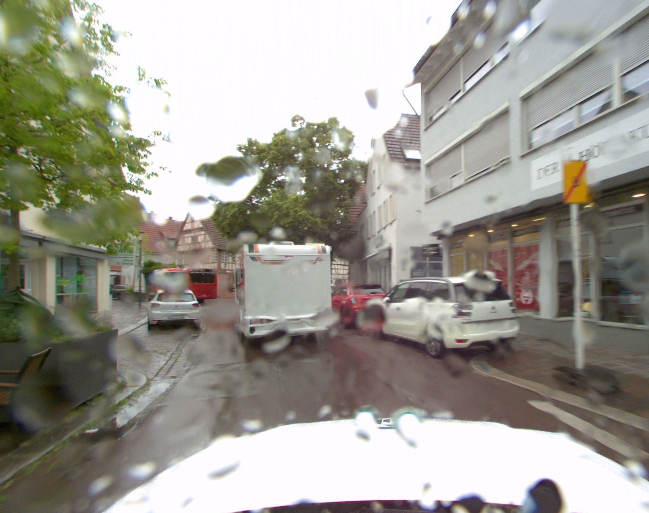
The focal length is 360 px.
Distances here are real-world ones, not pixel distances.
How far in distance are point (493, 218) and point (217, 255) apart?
3697 cm

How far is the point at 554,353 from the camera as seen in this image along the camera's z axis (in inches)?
241

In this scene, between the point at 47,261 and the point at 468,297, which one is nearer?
the point at 468,297

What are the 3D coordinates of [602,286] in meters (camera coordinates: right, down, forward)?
(7.24, 0.73, 8.10)

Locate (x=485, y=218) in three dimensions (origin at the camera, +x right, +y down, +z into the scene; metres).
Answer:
(4.72, -1.11, 9.82)

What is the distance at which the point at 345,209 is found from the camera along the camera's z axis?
23450mm

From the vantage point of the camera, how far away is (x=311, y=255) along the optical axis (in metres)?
9.45

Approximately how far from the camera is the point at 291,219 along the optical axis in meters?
19.8

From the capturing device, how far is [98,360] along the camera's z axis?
541cm

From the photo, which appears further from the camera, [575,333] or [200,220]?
[200,220]

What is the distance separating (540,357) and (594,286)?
2.60 meters

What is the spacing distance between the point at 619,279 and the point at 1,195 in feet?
33.1

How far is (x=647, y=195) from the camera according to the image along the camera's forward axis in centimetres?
590

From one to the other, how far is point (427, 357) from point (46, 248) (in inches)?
482

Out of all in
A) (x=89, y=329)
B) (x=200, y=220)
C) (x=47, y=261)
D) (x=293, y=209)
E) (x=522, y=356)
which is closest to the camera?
(x=89, y=329)

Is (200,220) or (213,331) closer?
(213,331)

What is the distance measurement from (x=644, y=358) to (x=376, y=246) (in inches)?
669

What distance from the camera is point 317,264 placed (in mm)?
9445

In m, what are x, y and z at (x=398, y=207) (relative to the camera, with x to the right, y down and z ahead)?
(3.76, -2.40, 17.43)

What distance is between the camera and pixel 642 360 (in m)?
5.22

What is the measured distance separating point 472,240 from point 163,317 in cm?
1116

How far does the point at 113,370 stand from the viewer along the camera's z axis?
19.6 feet

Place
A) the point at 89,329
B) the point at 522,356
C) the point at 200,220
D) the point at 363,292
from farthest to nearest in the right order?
1. the point at 200,220
2. the point at 363,292
3. the point at 522,356
4. the point at 89,329
